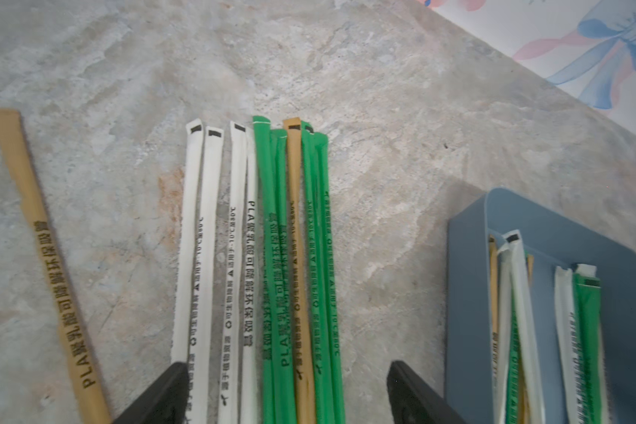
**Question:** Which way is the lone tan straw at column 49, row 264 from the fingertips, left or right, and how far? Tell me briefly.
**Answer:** Should be 133 mm to the left.

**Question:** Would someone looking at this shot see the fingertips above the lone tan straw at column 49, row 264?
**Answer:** No.

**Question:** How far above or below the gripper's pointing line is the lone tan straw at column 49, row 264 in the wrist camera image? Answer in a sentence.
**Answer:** Move 9 mm up.

